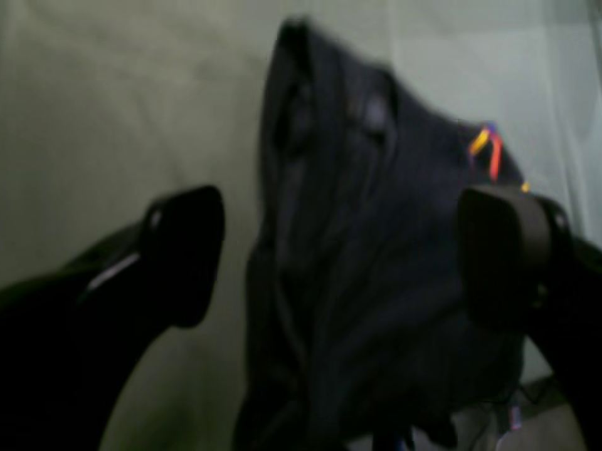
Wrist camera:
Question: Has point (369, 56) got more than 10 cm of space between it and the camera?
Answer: yes

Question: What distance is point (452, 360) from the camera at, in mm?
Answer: 191 mm

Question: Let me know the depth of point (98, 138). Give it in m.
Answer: 0.179 m

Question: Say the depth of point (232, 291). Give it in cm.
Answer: 19.1 cm

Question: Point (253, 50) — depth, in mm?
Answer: 222 mm

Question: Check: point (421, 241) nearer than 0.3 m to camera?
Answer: yes

